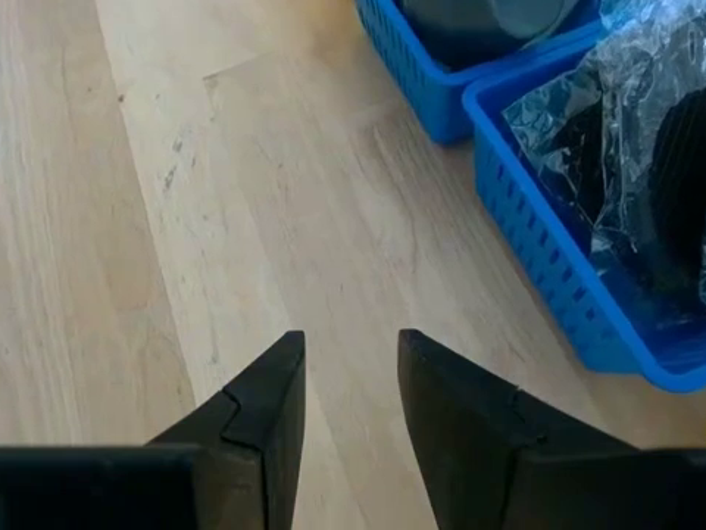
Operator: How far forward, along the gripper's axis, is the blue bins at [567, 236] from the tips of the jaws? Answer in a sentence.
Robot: For the fingertips to be even with the blue bins at [567, 236], the arm must advance 0.038 metres.
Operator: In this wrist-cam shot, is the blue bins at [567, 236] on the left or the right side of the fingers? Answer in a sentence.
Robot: Measured against the claw, the blue bins at [567, 236] lies right.
